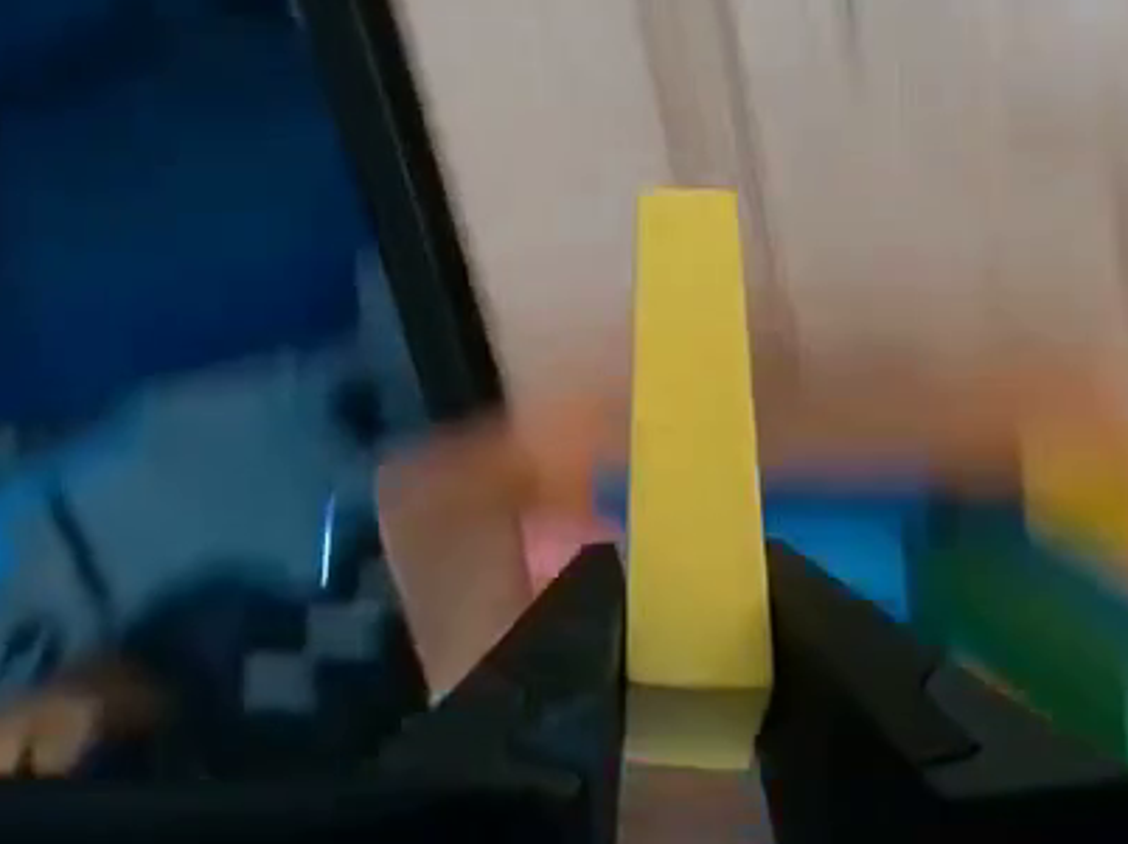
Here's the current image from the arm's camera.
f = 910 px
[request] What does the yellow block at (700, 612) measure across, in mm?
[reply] 13
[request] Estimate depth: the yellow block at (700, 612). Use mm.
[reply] 87
